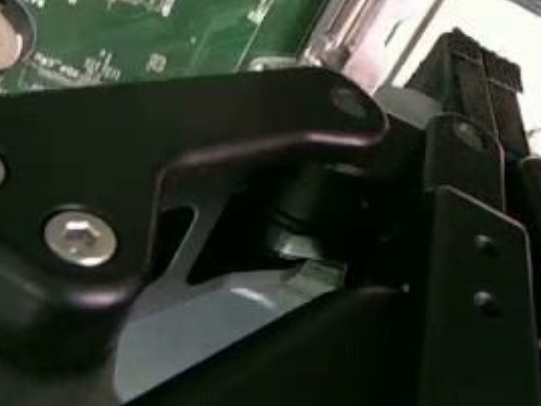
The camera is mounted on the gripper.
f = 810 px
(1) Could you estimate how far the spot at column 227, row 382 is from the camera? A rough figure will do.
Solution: 0.07 metres.
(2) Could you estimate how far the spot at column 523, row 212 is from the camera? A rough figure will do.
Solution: 0.11 metres.
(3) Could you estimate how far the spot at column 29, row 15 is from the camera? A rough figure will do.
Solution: 0.21 metres.
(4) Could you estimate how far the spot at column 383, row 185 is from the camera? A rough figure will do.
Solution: 0.11 metres.
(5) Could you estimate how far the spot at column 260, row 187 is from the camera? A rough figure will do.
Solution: 0.11 metres.
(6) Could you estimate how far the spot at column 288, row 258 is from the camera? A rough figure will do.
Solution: 0.11 metres.
